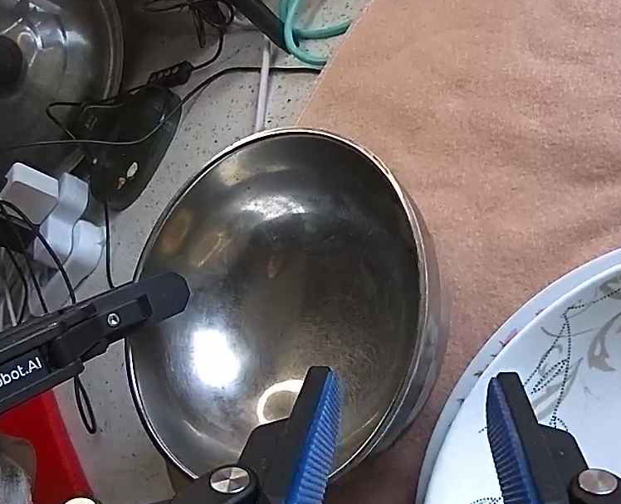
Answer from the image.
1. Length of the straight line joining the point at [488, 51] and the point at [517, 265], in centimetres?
11.9 centimetres.
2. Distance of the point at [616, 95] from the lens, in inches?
7.6 inches.
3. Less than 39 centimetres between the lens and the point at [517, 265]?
Yes.
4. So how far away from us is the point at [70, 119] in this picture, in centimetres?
51.5 centimetres.
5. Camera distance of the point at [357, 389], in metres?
0.206 metres.
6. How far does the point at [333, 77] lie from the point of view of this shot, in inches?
11.7 inches.
